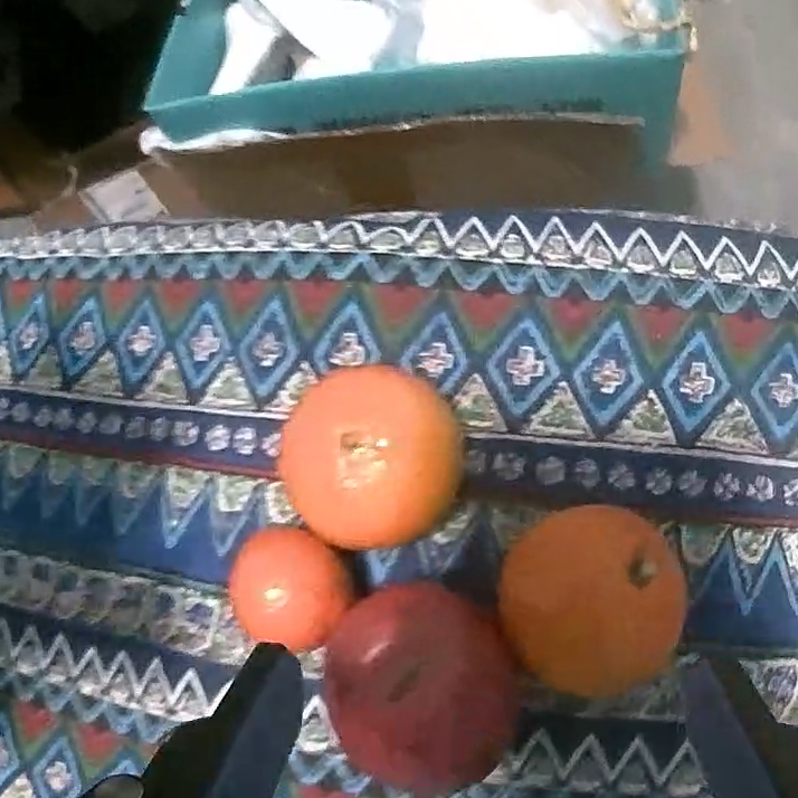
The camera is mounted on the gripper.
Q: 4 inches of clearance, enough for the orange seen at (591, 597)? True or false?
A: True
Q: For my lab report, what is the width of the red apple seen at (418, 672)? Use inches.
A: 2.4
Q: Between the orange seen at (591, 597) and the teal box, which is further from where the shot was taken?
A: teal box
